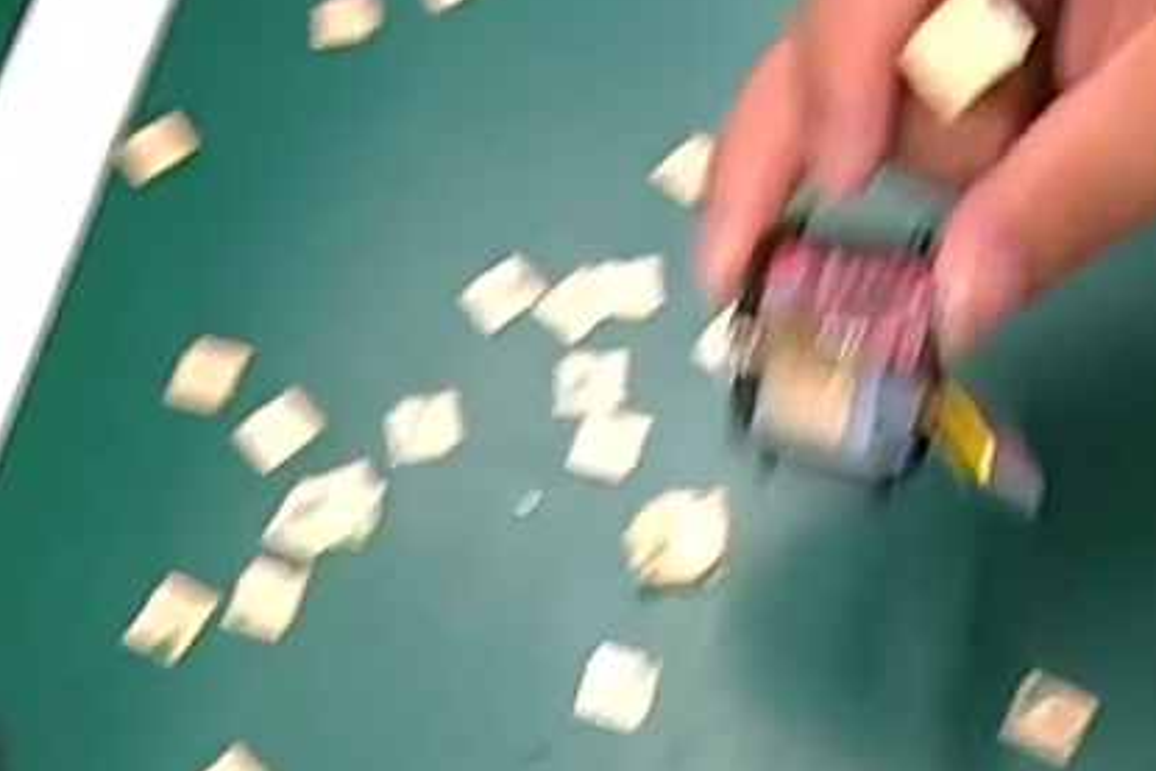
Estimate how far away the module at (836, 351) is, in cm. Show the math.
Edge pixels: (836, 232), (836, 479)
Actual size ≈ 4.4 cm
Apparent size = 479 − 232 = 247 px
Focal length ≈ 1640 px
Depth = focal length × actual size / apparent size = 1640 × 4.4 / 247 = 29.2 cm
